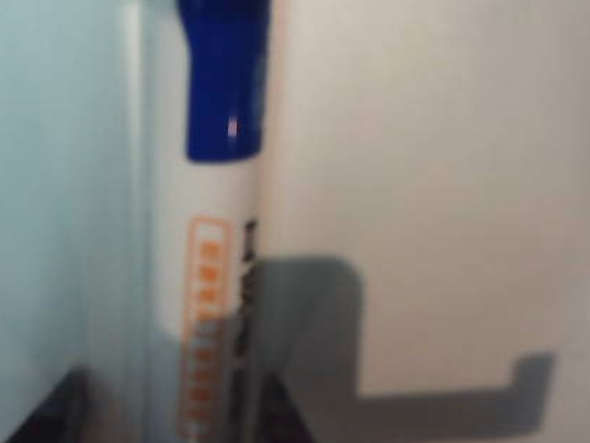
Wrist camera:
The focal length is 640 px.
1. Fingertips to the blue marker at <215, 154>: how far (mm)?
40 mm
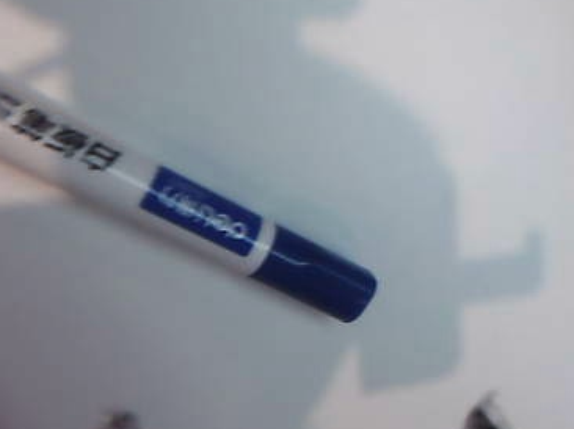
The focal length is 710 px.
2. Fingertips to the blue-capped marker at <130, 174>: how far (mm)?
84 mm
